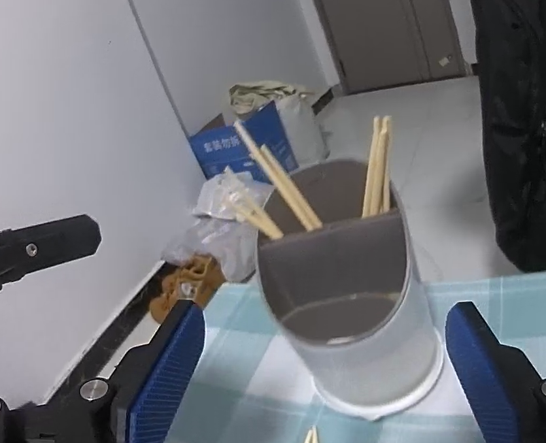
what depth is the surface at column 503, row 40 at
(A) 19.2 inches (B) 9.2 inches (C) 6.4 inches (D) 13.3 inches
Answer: D
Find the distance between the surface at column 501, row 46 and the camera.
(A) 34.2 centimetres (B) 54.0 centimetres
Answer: A
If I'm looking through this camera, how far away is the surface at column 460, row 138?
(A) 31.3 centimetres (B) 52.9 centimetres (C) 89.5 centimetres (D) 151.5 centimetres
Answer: D
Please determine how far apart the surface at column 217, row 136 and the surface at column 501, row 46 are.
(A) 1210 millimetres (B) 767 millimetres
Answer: A
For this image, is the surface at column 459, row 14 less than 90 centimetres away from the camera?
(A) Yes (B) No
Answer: B
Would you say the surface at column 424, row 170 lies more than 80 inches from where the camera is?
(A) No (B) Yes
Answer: A
